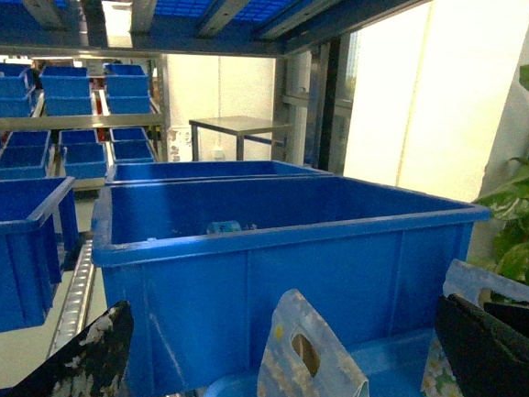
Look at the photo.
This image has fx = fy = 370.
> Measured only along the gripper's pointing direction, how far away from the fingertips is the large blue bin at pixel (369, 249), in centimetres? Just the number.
27.1
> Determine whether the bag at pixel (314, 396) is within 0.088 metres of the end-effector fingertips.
No
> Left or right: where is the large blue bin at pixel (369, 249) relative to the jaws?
right
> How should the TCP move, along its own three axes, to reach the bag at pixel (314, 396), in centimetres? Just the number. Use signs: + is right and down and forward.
[3.0, 15.5, 7.9]
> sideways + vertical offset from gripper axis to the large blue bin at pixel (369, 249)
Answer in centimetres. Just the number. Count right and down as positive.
[12.0, 16.7]
